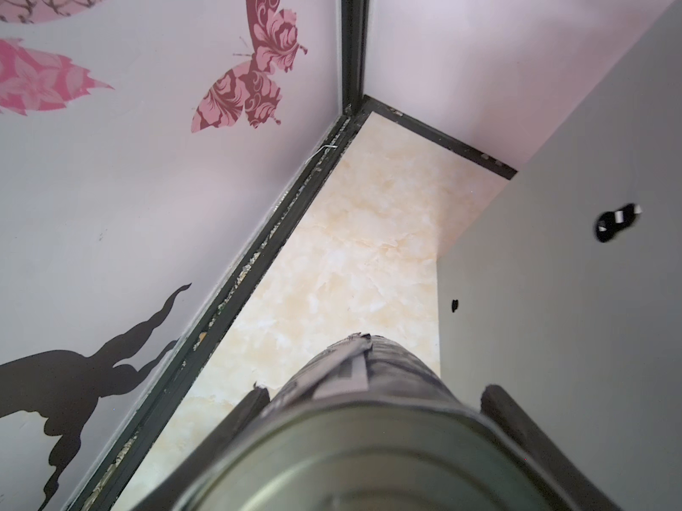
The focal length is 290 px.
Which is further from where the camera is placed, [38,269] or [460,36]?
[460,36]

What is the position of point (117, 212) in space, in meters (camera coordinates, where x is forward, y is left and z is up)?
(0.262, 0.186, 0.035)

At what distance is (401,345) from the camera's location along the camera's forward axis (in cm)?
37.6

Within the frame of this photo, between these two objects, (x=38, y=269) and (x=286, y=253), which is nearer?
(x=38, y=269)

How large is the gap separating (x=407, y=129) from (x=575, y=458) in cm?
46.2

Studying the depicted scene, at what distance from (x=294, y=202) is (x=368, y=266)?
7.07 inches

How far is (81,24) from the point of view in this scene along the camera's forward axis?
0.591ft

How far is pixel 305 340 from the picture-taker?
1.254 feet

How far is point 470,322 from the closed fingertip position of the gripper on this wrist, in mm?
222

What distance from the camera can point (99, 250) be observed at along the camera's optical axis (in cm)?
26.6

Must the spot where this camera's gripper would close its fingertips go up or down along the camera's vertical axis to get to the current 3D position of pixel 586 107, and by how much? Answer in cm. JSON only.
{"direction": "up", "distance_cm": 13.3}

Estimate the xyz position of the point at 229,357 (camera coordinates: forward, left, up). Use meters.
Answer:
(0.378, 0.135, -0.117)

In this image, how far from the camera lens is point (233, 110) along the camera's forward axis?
31.6 centimetres

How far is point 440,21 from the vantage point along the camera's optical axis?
13.96 inches

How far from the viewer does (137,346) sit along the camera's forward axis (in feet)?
1.21

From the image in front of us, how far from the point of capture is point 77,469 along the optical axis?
374 mm

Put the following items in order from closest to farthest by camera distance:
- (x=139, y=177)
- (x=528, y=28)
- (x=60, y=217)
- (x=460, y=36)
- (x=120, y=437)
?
(x=60, y=217) < (x=139, y=177) < (x=528, y=28) < (x=460, y=36) < (x=120, y=437)

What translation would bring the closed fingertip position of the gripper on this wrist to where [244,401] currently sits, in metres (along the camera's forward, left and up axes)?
(-0.004, 0.038, 0.006)

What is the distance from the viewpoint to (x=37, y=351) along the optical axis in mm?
265

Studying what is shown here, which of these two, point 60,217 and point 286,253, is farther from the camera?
point 286,253

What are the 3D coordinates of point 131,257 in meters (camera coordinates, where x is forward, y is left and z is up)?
(0.299, 0.199, -0.001)

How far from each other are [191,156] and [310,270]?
190mm

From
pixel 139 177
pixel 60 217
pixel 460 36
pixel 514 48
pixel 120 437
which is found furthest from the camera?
pixel 120 437

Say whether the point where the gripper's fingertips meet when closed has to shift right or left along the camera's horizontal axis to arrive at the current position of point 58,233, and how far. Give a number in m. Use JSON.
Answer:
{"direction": "left", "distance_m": 0.213}

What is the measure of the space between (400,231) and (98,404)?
1.350 feet

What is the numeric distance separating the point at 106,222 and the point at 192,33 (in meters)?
0.16

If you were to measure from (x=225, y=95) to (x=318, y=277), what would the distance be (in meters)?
0.23
